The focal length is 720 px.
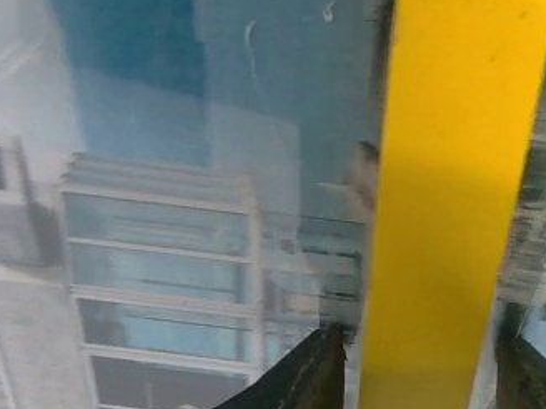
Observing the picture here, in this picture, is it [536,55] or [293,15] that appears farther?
[293,15]

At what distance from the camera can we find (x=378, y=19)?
0.112 meters

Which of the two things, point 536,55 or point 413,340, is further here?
point 413,340

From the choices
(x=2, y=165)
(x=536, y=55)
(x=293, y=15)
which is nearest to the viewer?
(x=536, y=55)

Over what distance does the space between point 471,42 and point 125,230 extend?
7.9cm

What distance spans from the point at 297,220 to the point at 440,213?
36 millimetres

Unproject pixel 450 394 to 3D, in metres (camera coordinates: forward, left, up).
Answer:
(0.124, -0.032, -0.034)

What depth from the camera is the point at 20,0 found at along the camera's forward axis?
12.5 centimetres

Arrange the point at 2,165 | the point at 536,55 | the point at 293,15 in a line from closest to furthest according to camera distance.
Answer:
1. the point at 536,55
2. the point at 293,15
3. the point at 2,165

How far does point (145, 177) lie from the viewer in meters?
0.138

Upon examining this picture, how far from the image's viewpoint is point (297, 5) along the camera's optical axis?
11.5 centimetres

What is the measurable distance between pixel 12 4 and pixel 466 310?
8.7 centimetres

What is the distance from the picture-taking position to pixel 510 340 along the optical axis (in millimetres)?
129

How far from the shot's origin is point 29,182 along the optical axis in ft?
0.472

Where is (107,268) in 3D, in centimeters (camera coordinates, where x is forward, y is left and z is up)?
(15.1, 3.2, -1.3)

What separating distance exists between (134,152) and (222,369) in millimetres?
53

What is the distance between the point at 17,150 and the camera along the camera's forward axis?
0.141 metres

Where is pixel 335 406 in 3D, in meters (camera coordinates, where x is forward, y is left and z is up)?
(0.134, -0.012, -0.038)

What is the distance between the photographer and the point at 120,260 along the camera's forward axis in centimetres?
14.9

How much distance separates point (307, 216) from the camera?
0.135m

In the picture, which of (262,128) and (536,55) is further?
(262,128)

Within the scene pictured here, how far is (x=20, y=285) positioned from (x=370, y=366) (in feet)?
0.250
